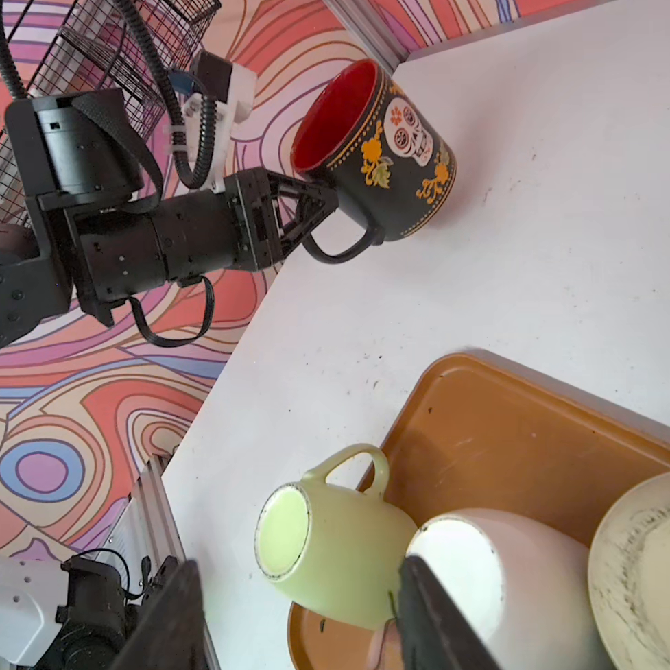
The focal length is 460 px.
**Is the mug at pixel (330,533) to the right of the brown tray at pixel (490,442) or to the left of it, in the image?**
left

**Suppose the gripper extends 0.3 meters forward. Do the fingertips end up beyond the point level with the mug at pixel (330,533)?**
Yes

